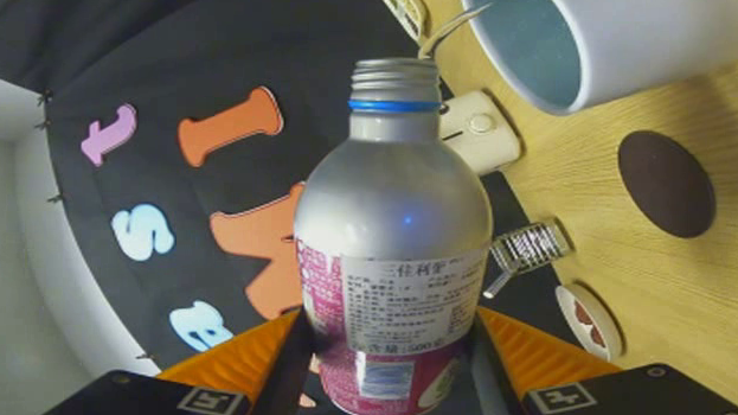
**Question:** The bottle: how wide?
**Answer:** Approximately 0.057 m.

